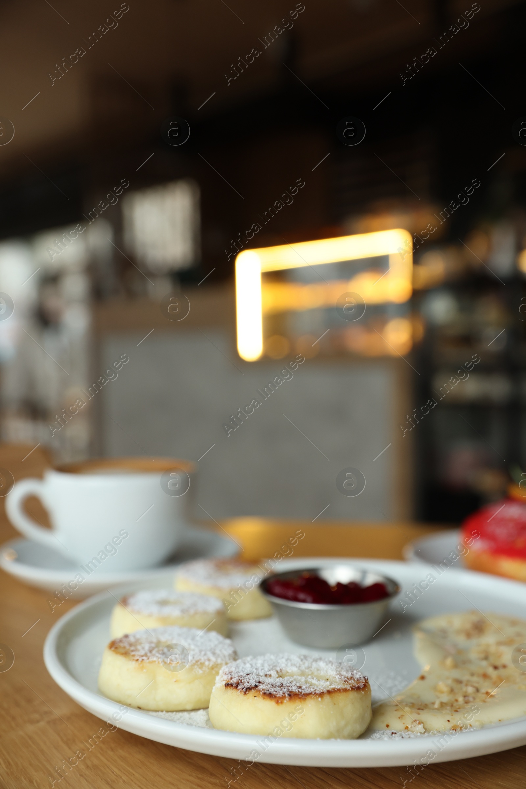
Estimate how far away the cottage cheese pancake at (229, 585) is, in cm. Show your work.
Edge pixels: (173, 581), (262, 578)
True size ≈ 3.9 cm
Apparent size = sqrt((262 - 173)^2 + (581 - 578)^2) = 89 px
Focal length ≈ 1220 px
Depth = focal length * true size / apparent size = 1220 * 3.9 / 89 = 53.5 cm
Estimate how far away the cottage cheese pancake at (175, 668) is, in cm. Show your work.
Edge pixels: (101, 660), (235, 659)
True size ≈ 4.8 cm
Apparent size = sqrt((235 - 101)^2 + (660 - 659)^2) = 134 px
Depth = focal length * true size / apparent size = 1220 * 4.8 / 134 = 43.7 cm
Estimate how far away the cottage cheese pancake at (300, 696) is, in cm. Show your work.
Edge pixels: (211, 691), (371, 700)
True size ≈ 5.4 cm
Apparent size = sqrt((371 - 211)^2 + (700 - 691)^2) = 160 px
Depth = focal length * true size / apparent size = 1220 * 5.4 / 160 = 41.2 cm
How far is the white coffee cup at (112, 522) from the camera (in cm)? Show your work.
Edge pixels: (7, 514), (187, 514)
True size ≈ 9.0 cm
Apparent size = 187 - 7 = 180 px
Depth = focal length * true size / apparent size = 1220 * 9.0 / 180 = 61.0 cm
